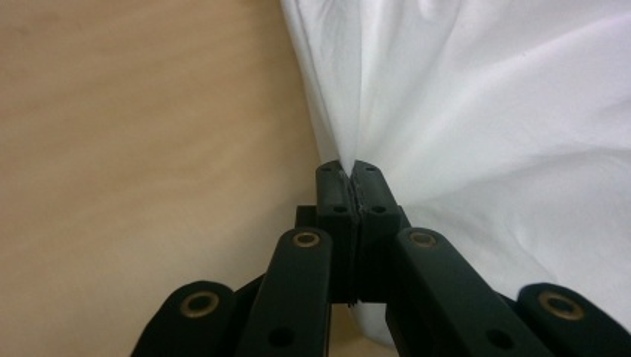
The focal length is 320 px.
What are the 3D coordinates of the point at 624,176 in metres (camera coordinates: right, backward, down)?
(0.130, -0.134, -0.001)

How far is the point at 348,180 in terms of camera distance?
0.104 metres

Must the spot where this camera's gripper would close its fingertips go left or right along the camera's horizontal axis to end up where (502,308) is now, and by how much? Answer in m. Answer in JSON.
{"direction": "right", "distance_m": 0.021}

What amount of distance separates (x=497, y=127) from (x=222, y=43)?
0.159 m

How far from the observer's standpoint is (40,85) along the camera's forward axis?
18.1 centimetres

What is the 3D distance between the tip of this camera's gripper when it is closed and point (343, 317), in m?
0.048

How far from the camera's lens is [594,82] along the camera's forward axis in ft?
0.553

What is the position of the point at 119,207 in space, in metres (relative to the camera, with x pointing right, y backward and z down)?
(-0.088, -0.145, 0.013)

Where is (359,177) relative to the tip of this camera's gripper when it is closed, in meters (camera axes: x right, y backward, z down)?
(0.003, 0.012, -0.007)

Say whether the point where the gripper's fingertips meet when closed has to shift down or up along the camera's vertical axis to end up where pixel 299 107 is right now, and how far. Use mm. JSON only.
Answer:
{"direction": "up", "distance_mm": 43}

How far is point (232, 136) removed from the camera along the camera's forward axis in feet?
0.525

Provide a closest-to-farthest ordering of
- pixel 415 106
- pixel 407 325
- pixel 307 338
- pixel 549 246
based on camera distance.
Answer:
pixel 307 338 < pixel 407 325 < pixel 549 246 < pixel 415 106

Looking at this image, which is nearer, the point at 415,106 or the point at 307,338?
the point at 307,338

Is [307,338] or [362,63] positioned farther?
[362,63]

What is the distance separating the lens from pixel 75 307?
0.411 feet

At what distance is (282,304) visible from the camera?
2.22 inches

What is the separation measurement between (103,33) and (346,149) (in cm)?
18.2

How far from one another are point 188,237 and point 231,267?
0.078 ft

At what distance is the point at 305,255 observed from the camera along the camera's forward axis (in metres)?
0.070

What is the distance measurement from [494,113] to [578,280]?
8.5 centimetres

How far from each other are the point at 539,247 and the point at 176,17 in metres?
0.233

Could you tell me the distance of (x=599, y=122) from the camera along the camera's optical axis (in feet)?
0.515

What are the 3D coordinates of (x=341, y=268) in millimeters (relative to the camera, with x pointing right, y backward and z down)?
(7, -83, 23)

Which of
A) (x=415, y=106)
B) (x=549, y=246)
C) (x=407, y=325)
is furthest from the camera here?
(x=415, y=106)

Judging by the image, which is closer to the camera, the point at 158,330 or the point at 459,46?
the point at 158,330

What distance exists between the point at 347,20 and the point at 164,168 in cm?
12.4

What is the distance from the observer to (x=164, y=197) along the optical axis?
0.479 ft
